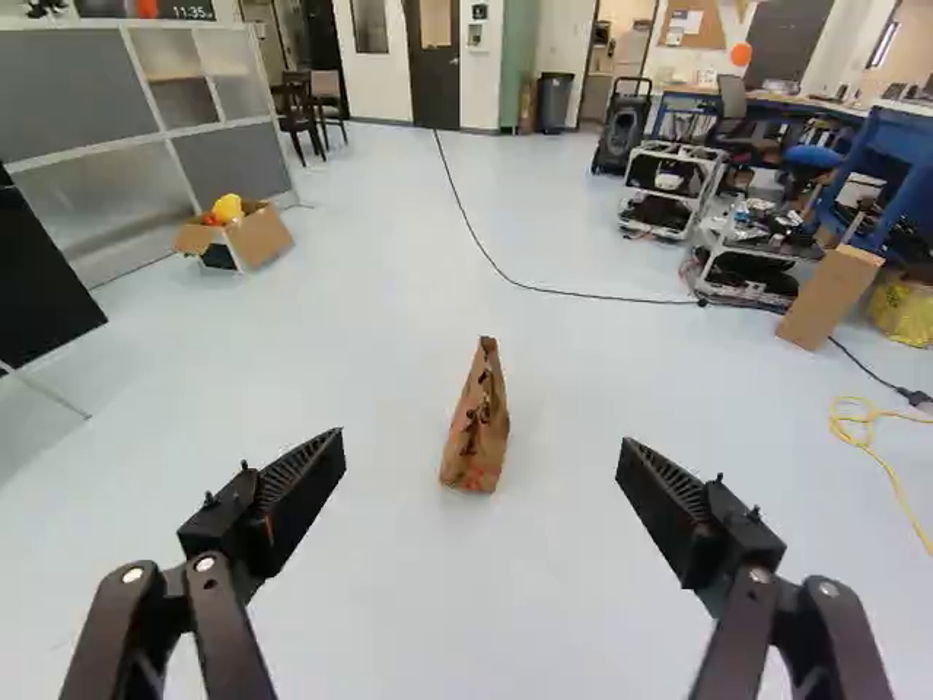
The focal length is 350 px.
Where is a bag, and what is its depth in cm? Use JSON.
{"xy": [477, 423], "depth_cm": 95.4}
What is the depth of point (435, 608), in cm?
83.7
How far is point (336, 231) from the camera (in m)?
2.67
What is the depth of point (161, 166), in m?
2.06
